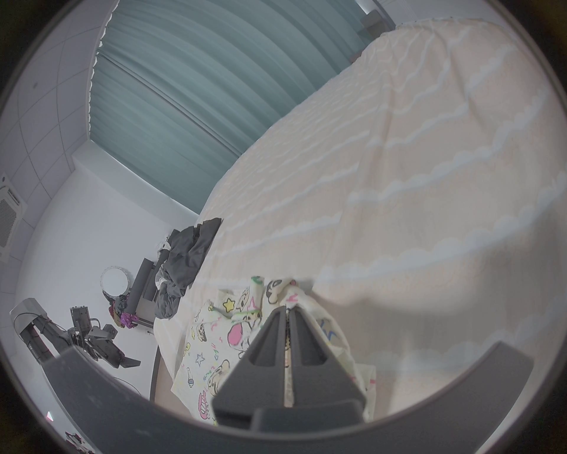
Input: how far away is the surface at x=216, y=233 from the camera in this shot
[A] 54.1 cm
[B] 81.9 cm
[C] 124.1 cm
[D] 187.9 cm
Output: A
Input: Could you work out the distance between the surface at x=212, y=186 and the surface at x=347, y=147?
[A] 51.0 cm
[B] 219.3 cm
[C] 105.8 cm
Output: B
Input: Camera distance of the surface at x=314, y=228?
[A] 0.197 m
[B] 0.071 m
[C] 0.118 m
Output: A
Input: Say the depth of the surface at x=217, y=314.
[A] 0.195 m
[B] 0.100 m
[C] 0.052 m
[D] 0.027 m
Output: A
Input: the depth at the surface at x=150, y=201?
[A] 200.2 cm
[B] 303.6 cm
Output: A
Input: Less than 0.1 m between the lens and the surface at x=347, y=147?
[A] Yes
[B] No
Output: B
